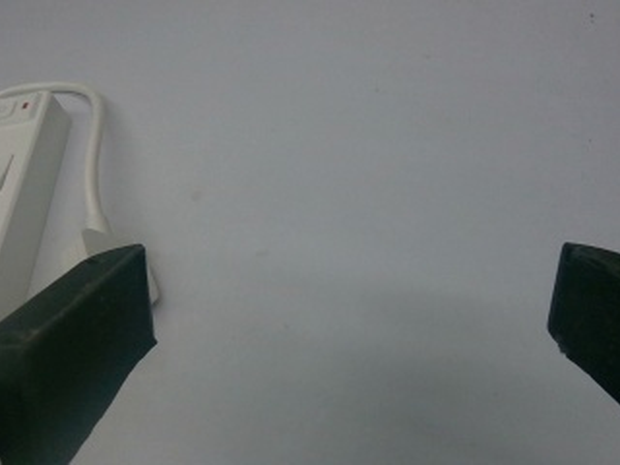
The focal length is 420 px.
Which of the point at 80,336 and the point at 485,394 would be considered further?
the point at 485,394

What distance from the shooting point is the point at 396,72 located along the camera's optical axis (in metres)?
0.293

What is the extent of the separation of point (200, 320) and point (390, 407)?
0.091 m

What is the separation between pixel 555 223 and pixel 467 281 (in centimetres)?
5.8

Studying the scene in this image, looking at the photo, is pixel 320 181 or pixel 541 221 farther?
pixel 320 181

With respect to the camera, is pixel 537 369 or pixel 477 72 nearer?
pixel 537 369

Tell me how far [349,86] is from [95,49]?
0.222 meters

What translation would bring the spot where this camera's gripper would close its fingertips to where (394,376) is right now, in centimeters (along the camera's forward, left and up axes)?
(5.8, -2.5, -5.2)

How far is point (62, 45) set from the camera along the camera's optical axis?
359mm

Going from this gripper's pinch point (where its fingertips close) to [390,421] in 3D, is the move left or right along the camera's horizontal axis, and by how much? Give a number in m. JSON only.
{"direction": "right", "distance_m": 0.022}

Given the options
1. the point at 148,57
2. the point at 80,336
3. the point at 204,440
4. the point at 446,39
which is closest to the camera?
the point at 80,336

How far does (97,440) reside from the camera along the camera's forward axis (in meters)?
0.166

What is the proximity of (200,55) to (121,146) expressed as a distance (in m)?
0.108

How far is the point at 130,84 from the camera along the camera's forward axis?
0.313 m

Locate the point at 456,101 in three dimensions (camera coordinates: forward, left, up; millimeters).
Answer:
(269, -94, 84)

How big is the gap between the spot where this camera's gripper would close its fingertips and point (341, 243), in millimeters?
99

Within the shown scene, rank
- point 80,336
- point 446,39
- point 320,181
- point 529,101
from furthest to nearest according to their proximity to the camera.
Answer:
point 446,39
point 529,101
point 320,181
point 80,336

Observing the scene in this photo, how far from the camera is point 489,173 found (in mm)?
230

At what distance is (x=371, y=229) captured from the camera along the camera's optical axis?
21.5 cm

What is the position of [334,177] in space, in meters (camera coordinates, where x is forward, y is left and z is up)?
(0.238, -0.014, 0.031)

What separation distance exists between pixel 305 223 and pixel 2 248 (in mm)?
147

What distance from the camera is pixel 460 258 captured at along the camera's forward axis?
20.0 centimetres

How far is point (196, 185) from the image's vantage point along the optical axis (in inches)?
9.62

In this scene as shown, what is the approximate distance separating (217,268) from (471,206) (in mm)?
134

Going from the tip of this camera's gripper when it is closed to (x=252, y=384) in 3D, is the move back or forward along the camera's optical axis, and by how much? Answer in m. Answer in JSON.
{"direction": "forward", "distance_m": 0.061}

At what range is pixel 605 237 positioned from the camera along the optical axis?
201 mm

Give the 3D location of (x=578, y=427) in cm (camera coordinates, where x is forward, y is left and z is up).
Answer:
(15.4, -9.9, -7.2)
